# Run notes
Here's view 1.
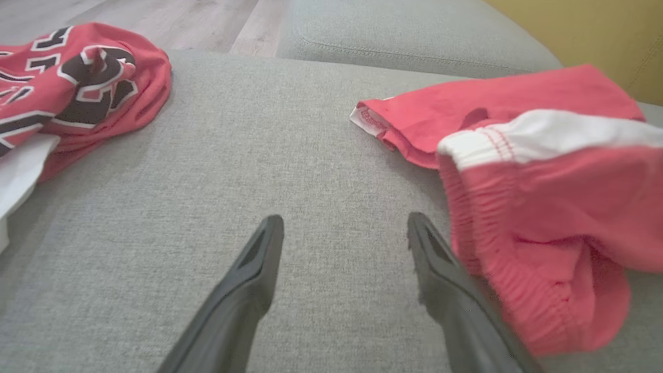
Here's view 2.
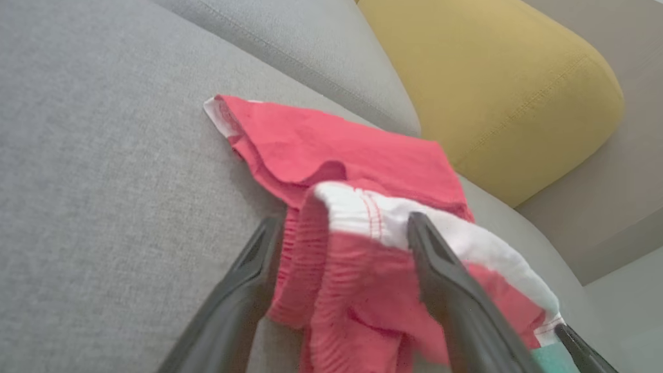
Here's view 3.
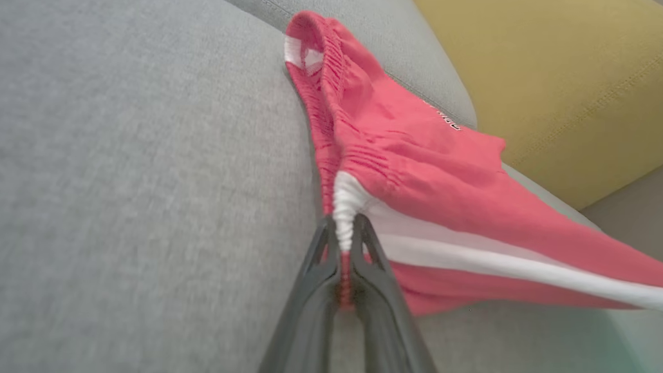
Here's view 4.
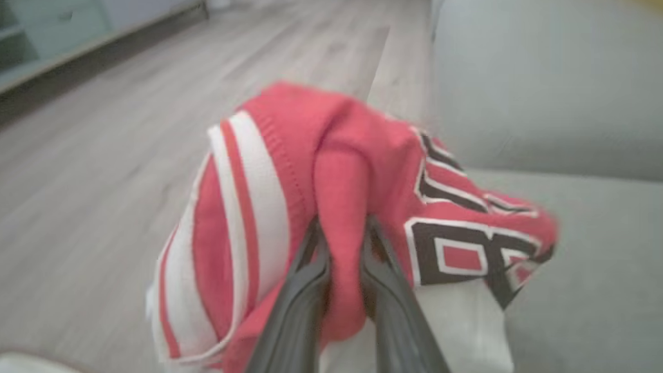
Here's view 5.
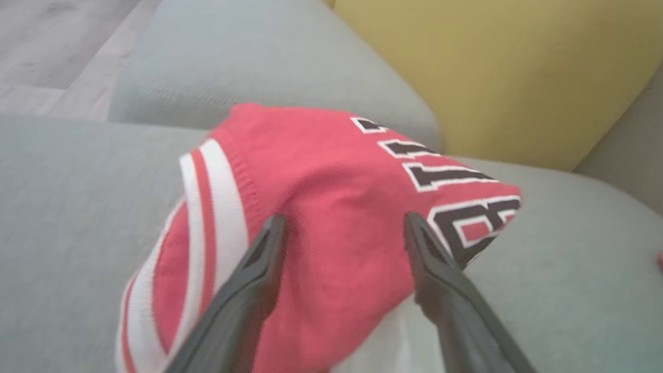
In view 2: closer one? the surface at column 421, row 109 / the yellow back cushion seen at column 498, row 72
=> The yellow back cushion seen at column 498, row 72.
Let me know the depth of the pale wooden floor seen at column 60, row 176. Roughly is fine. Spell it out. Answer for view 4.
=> One hundred three centimetres.
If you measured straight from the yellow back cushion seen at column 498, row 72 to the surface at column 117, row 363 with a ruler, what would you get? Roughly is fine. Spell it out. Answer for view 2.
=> Seventy-six centimetres.
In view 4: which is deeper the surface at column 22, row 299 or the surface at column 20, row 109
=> The surface at column 20, row 109.
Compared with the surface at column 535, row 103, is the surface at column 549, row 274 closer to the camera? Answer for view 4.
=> Yes.
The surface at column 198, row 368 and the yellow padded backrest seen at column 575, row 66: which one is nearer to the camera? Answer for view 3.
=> The surface at column 198, row 368.
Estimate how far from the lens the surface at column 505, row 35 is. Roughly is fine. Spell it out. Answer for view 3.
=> Sixty-nine centimetres.
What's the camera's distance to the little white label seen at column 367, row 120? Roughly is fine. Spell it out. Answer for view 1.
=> Twenty-four centimetres.
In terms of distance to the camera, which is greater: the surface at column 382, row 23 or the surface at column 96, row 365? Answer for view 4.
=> The surface at column 382, row 23.
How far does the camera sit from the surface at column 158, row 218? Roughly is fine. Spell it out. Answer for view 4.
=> Eighty-four centimetres.
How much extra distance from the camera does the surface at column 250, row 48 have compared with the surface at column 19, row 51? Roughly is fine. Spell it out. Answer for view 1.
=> One hundred ten centimetres.
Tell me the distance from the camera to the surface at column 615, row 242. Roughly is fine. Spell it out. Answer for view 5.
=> Thirty-three centimetres.
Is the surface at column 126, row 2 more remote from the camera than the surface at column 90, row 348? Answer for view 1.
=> Yes.
